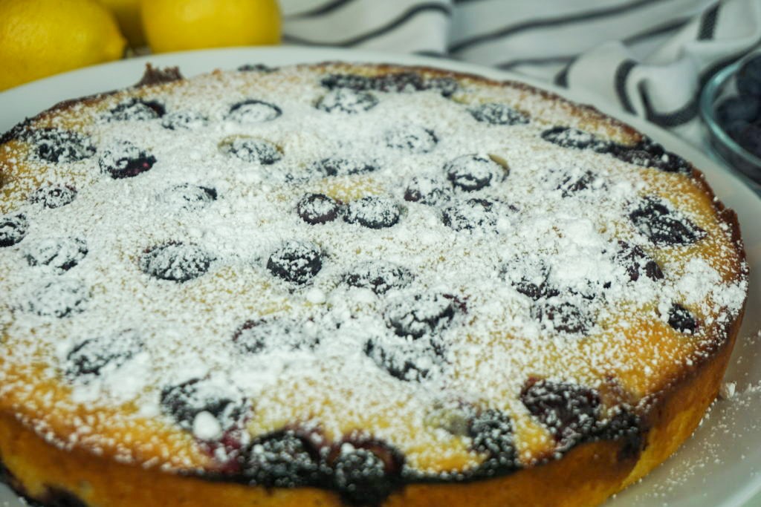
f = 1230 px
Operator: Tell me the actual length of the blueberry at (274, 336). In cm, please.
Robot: 1.7 cm.
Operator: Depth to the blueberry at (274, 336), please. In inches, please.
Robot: 9.7 in.
